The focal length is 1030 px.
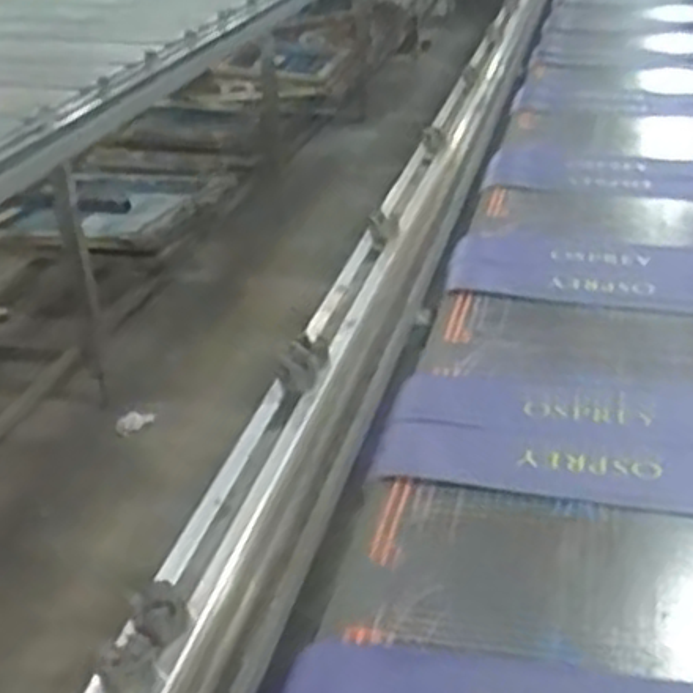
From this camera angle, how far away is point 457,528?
2.691ft

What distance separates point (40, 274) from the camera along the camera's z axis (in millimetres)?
2750

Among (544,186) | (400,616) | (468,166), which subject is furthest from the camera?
(468,166)

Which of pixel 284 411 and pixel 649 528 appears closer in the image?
pixel 649 528

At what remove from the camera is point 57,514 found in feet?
7.11

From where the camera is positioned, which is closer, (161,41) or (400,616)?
(400,616)

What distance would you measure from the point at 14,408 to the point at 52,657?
2.184 ft

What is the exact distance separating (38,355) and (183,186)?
0.65 m

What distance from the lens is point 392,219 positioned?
4.152ft

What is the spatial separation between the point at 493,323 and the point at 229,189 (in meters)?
1.85

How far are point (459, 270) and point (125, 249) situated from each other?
1.51 metres

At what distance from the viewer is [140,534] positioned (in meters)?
2.12

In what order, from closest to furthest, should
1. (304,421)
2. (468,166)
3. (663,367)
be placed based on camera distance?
(304,421)
(663,367)
(468,166)

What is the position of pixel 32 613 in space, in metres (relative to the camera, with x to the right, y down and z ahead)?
(-0.589, 0.504, 1.967)

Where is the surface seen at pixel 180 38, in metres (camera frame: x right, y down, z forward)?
(-0.339, -0.633, 2.203)

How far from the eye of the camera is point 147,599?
27.25 inches

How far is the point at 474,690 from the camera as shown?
2.182ft

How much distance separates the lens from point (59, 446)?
2.30 meters

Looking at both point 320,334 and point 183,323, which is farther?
point 183,323

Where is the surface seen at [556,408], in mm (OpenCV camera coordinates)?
(199, 59, 960)

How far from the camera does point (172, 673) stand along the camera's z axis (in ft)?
2.16

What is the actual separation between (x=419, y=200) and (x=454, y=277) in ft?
0.80
